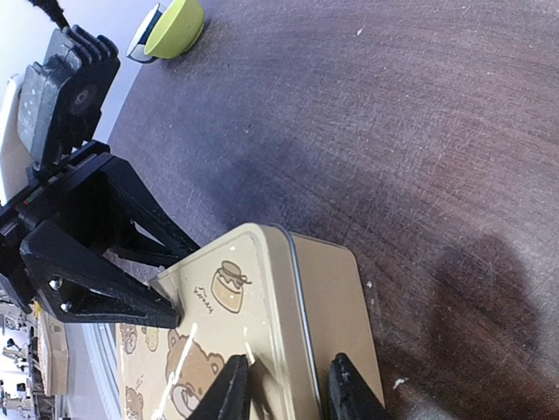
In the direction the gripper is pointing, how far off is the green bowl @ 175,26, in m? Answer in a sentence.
Moving straight along its axis, the tool tip reaches the level of the green bowl @ 175,26 after 0.327 metres.
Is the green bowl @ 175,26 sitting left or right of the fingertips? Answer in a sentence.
To line up with the green bowl @ 175,26, the gripper must shift left.
